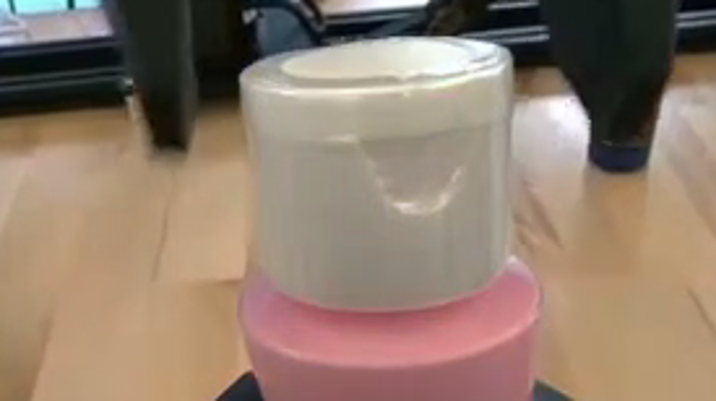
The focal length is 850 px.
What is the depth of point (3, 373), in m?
0.386
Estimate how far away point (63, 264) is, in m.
0.444
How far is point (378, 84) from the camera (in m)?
0.074
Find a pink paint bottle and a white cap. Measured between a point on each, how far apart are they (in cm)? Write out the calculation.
Pink paint bottle: pixel (389, 295), depth ≈ 7.9 cm
White cap: pixel (378, 113), depth ≈ 7.3 cm
Difference in the image plane ≈ 1.6 cm
Depth difference = 7.9 − 7.3 = 0.6 cm
Straight-line distance = √(difference in the image plane² + depth difference²) = √(1.6² + 0.6²) = 1.7 cm
